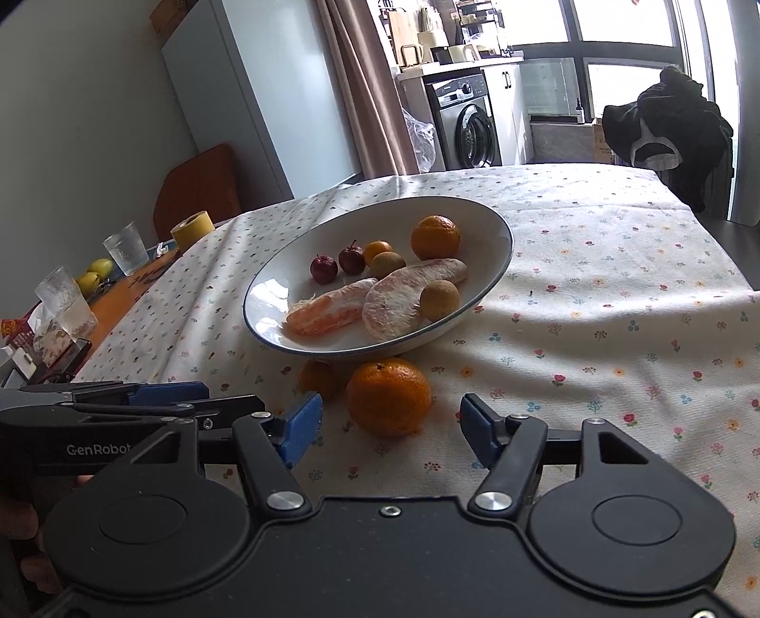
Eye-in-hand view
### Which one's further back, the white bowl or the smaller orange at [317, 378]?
white bowl

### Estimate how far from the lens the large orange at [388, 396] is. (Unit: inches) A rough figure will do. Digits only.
6

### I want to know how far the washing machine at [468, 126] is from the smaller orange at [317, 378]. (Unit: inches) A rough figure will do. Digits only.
72

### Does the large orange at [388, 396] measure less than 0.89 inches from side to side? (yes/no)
No

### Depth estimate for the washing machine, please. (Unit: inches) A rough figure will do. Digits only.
65

